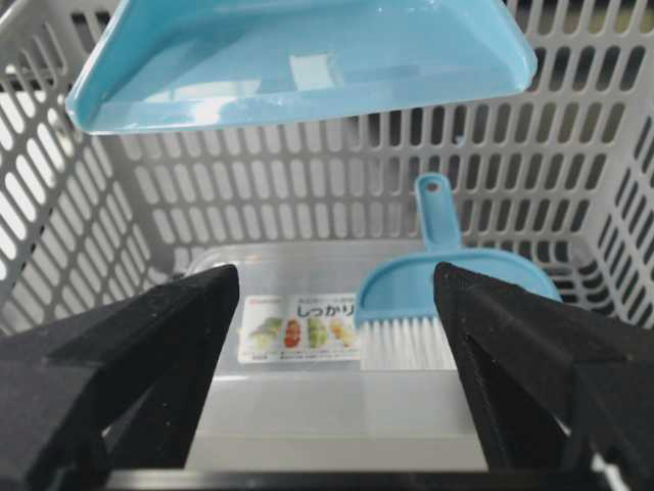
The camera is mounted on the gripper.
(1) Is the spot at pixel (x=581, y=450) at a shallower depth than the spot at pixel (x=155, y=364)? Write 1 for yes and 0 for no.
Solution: 1
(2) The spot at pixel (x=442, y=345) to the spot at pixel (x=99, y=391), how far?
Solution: About 32.1 centimeters apart.
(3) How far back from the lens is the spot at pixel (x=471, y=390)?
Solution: It's 12.9 centimeters away.
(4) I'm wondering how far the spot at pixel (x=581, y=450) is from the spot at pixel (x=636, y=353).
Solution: roughly 1.5 centimeters
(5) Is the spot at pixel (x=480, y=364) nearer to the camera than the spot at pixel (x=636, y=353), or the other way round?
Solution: the spot at pixel (x=636, y=353)
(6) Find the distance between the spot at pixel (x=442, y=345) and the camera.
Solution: I'd estimate 38.9 centimeters.
